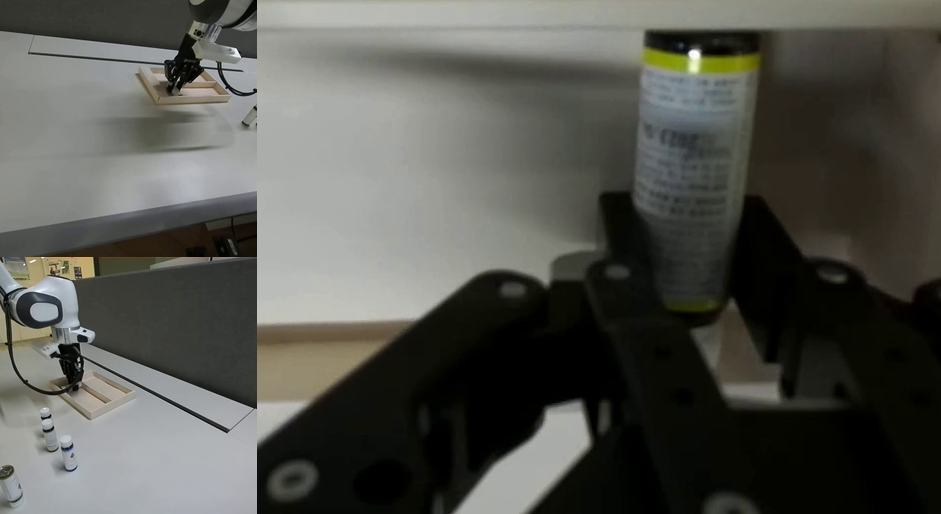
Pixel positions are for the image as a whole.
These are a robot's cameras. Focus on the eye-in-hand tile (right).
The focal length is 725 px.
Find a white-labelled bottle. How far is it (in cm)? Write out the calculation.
Pixel: (695, 142)
Edges: (635, 165), (747, 175)
Size in the image = √((747 − 635)² + (175 − 165)²) = 112 px
Physical size ≈ 2.3 cm
Distance = focal length × physical size ÷ size in the image = 725 × 2.3 ÷ 112 = 14.9 cm
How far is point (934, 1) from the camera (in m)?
0.141
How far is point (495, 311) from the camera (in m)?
0.113
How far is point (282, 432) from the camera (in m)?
0.088
